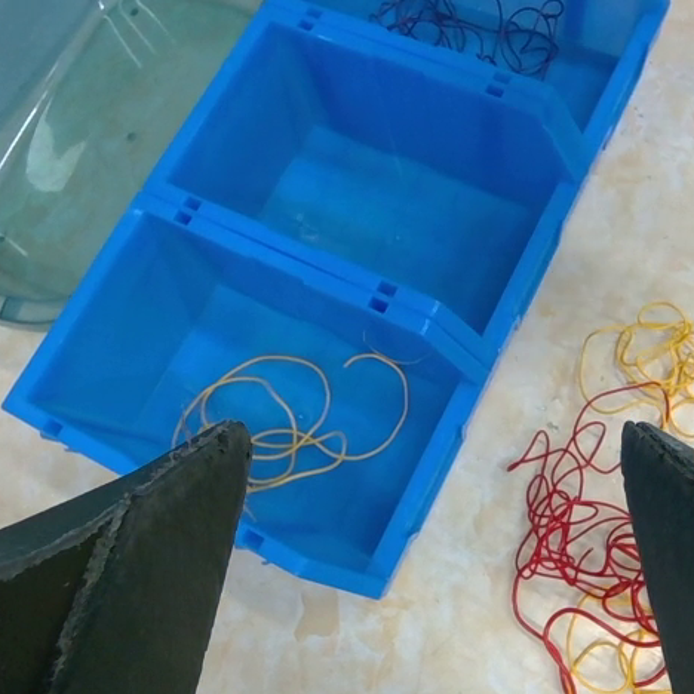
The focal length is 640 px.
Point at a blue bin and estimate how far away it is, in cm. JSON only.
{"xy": [372, 156], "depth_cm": 50.9}
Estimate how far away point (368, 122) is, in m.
0.482
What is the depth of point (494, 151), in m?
0.438
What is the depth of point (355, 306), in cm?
36.1
